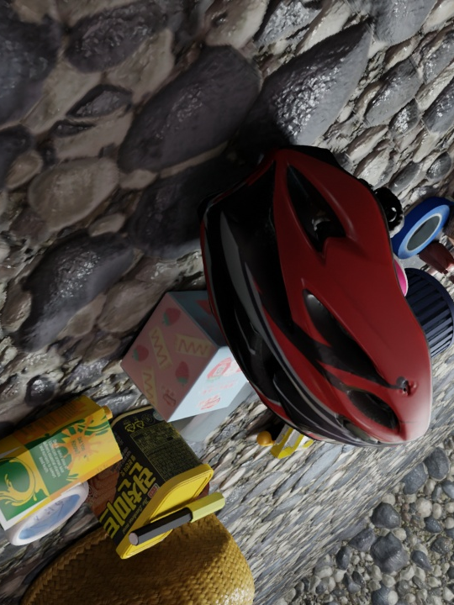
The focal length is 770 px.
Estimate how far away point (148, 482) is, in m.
0.794
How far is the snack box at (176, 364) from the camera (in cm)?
72.3
